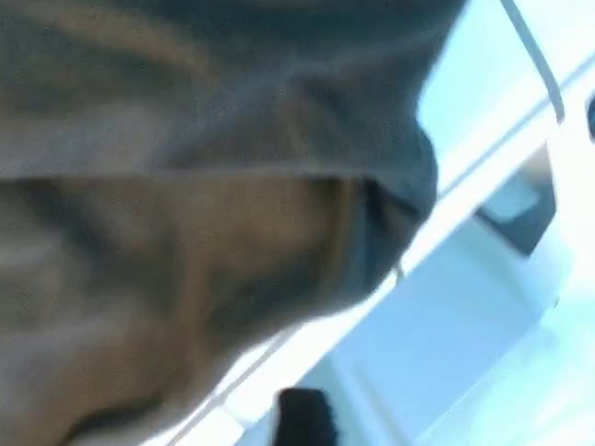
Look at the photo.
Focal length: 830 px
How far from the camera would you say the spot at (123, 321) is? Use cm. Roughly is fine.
about 15 centimeters
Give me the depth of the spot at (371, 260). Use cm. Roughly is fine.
about 17 centimeters
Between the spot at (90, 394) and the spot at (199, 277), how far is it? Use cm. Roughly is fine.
about 3 centimeters
